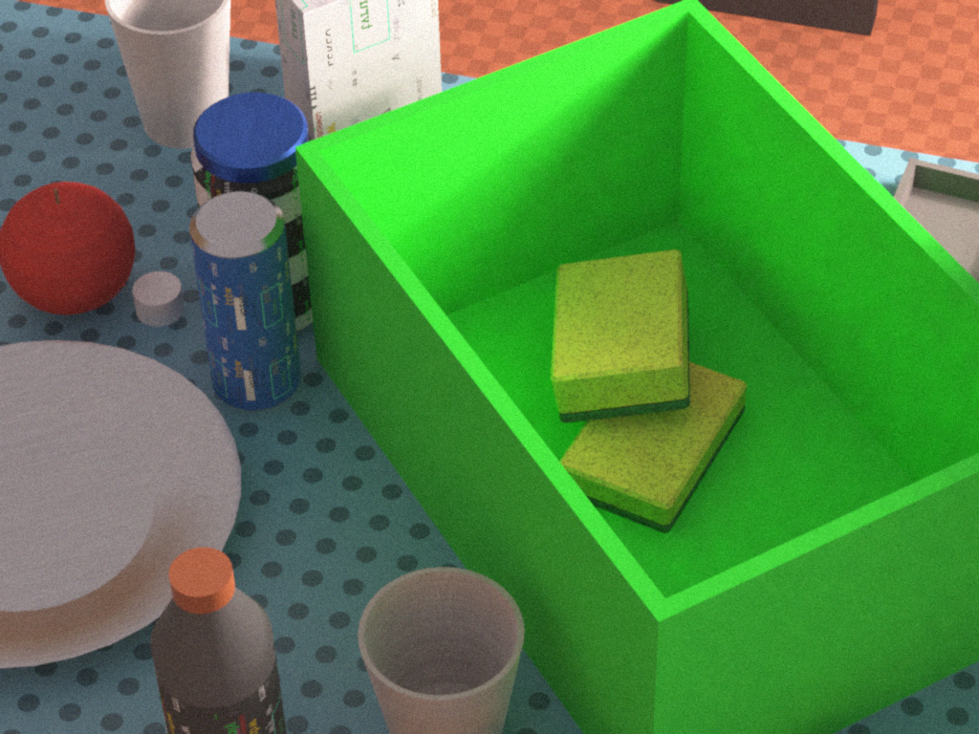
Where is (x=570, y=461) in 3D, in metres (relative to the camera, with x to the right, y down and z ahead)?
(0.046, 0.053, 1.408)

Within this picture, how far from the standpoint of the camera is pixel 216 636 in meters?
1.19

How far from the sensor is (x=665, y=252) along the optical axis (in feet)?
4.86

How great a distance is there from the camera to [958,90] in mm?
2927

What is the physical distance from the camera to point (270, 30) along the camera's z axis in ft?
9.94

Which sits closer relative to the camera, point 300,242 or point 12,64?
point 300,242

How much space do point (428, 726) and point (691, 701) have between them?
5.35 inches

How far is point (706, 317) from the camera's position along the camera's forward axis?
1.52m

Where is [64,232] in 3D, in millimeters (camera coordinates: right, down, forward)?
(-252, -80, 1480)

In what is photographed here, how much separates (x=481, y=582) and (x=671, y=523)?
161 mm

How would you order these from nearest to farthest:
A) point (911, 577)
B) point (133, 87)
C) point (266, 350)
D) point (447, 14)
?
1. point (911, 577)
2. point (266, 350)
3. point (133, 87)
4. point (447, 14)

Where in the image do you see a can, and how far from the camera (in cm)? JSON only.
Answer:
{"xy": [246, 300], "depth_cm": 140.3}

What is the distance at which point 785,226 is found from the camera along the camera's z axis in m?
1.45

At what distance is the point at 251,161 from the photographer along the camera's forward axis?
141.3 centimetres

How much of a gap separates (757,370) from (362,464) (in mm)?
242

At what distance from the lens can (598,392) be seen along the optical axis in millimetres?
1407

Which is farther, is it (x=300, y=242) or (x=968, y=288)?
(x=300, y=242)

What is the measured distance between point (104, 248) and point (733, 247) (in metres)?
0.38
